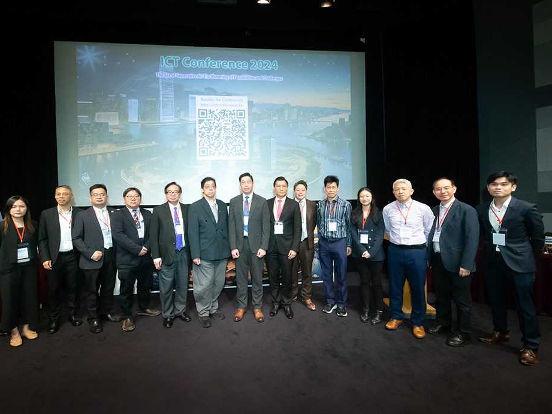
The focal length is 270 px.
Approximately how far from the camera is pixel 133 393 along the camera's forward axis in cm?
204

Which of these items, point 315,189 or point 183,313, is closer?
point 183,313

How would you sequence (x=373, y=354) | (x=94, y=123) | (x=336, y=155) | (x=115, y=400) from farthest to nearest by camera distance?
1. (x=336, y=155)
2. (x=94, y=123)
3. (x=373, y=354)
4. (x=115, y=400)

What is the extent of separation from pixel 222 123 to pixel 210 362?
3420 millimetres

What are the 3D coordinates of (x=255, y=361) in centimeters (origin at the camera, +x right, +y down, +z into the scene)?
(-22, 140, 254)

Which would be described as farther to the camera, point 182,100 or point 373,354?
point 182,100

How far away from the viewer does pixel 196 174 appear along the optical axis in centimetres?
441

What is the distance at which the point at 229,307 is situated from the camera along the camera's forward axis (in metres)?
3.82

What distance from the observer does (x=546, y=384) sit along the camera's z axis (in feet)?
7.98

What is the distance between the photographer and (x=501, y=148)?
504 cm

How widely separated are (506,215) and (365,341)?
1.75 m

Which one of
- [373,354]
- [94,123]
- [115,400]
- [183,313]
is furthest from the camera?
[94,123]

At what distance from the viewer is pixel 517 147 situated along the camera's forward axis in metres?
4.86

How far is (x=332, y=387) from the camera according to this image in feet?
7.38

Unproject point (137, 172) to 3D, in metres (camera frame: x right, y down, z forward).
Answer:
(-2.25, -0.57, 4.18)

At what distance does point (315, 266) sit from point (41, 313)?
417 cm

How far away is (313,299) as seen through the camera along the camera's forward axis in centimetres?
419

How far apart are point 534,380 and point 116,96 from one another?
572cm

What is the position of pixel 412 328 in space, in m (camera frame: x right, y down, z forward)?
(1.48, 1.35, 3.31)

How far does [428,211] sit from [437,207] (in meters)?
0.11

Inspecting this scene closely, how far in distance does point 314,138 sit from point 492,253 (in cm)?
298

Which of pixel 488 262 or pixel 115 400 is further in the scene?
pixel 488 262

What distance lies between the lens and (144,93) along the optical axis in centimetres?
410
